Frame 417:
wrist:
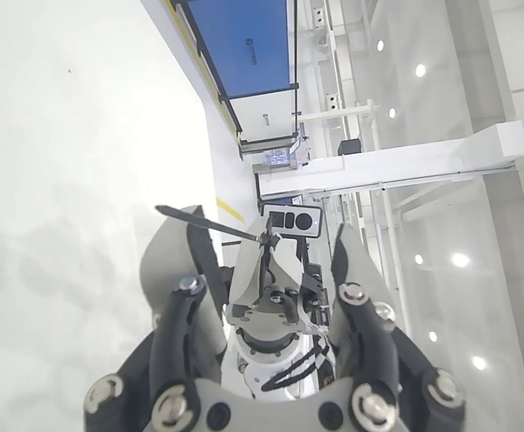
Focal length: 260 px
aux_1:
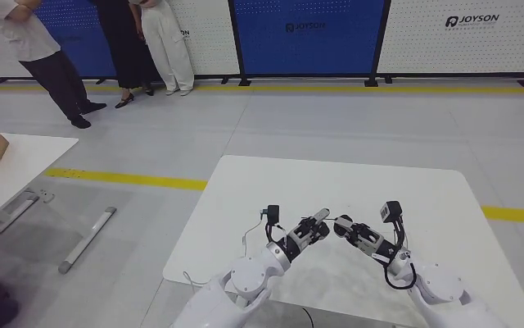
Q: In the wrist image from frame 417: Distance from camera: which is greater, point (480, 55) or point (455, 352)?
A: The farther one is point (455, 352).
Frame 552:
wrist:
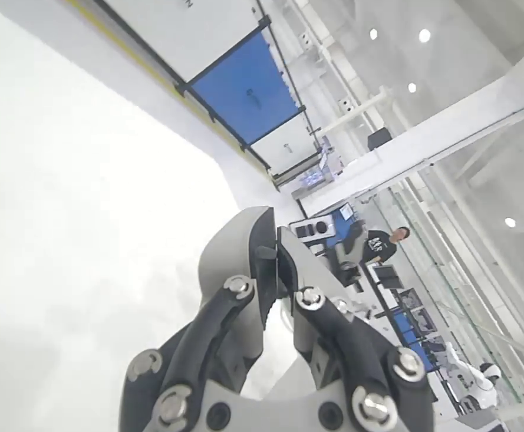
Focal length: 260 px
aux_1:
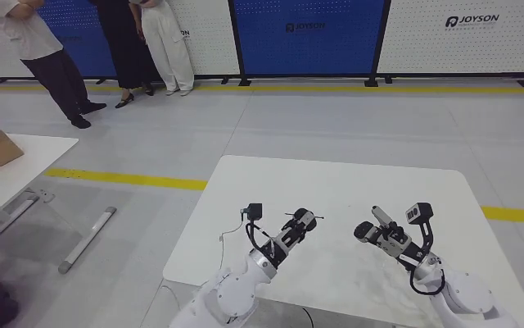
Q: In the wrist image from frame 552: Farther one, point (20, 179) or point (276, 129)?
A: Point (276, 129).
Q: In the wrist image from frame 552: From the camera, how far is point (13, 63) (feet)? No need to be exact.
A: That's 1 foot.
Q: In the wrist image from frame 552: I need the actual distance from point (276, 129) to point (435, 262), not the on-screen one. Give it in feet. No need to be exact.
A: It's about 12 feet.
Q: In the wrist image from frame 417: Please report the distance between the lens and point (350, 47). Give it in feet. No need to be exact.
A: It's about 14 feet away.
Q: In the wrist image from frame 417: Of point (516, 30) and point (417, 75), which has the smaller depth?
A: point (516, 30)
